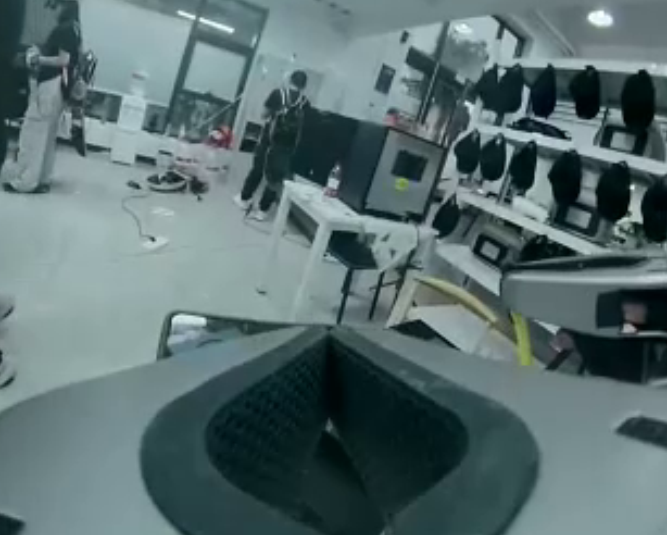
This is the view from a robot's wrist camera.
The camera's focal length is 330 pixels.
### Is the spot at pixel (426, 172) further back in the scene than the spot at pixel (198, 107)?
no

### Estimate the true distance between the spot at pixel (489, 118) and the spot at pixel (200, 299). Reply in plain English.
In the real scene, the spot at pixel (489, 118) and the spot at pixel (200, 299) are separated by 2.02 metres, point to point.

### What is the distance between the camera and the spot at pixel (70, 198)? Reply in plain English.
From the viewpoint of this photo, the spot at pixel (70, 198) is 2.16 metres away.

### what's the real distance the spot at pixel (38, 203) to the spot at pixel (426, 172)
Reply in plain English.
In the real scene, the spot at pixel (38, 203) and the spot at pixel (426, 172) are separated by 2.73 metres, point to point.

